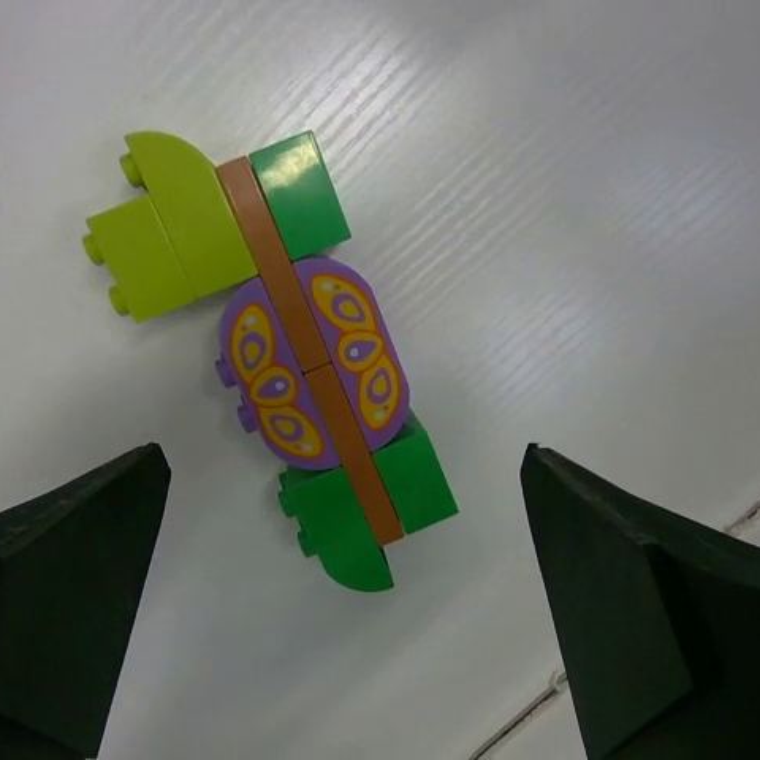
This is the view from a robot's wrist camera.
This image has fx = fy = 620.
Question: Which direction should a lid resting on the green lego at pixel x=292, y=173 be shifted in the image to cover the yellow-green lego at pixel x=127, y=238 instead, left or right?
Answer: left

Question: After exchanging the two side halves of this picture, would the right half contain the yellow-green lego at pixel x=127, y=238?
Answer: yes

